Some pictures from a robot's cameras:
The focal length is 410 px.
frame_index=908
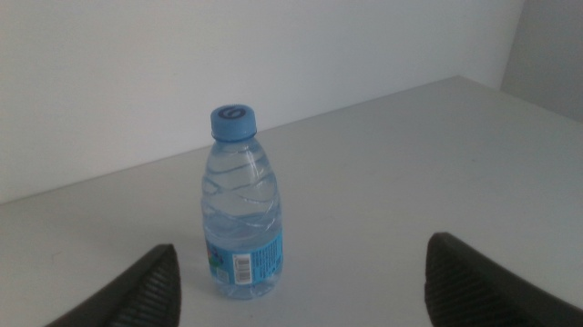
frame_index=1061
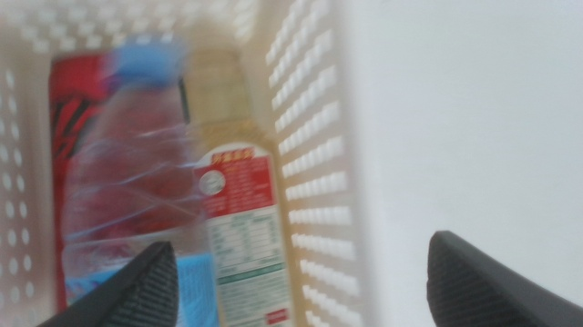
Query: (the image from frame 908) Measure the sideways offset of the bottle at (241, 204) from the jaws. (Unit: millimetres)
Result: left by 43
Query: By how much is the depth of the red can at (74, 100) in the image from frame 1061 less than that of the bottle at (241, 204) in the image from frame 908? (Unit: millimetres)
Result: 94
